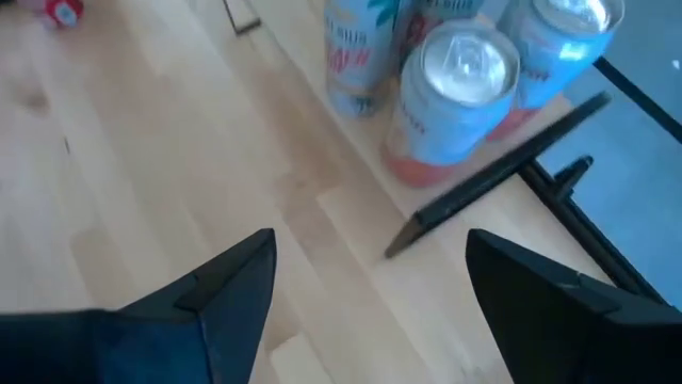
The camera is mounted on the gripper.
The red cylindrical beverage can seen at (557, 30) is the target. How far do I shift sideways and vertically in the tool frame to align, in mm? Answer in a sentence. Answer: Aligning the claw with the red cylindrical beverage can seen at (557, 30) in gripper coordinates takes 115 mm right and 74 mm up.
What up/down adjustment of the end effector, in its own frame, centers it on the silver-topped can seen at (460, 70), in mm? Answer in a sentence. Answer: The gripper's vertical error to the silver-topped can seen at (460, 70), expressed in its own frame, is 52 mm up.
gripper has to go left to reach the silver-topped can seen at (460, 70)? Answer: No.
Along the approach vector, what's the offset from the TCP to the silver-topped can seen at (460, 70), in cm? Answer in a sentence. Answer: For the fingertips to be even with the silver-topped can seen at (460, 70), the arm must advance 9.9 cm.
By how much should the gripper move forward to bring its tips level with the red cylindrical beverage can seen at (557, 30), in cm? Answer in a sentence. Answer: Projected onto the approach axis, the distance from the fingertips to the red cylindrical beverage can seen at (557, 30) comes to 12.6 cm.
